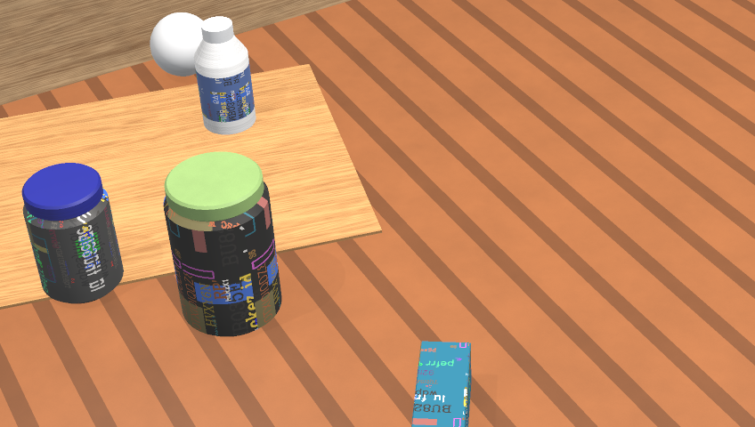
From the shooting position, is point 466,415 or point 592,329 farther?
point 592,329

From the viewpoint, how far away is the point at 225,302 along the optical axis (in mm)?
1091

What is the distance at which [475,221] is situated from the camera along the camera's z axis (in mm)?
1227

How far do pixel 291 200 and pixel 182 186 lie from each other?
0.700 feet

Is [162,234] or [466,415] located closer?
[466,415]

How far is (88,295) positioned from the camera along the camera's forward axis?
1.149m

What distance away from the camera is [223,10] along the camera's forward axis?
313.5 cm

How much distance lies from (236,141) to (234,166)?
0.881ft

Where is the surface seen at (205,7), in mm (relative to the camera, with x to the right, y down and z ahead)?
(-397, -475, 3150)

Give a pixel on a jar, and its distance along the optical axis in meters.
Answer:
(72, 233), 1.109 meters

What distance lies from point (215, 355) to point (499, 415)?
237 mm

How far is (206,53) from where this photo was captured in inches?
51.62

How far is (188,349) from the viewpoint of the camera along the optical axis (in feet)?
3.648

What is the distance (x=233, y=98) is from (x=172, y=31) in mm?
126

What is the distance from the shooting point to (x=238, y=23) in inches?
121.32

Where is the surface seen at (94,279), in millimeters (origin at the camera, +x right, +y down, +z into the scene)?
(-236, 55, 1143)

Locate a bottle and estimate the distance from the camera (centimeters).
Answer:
(223,78), 131.6 centimeters

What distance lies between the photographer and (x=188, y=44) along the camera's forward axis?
1.405 meters

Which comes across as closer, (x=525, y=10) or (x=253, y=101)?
(x=253, y=101)
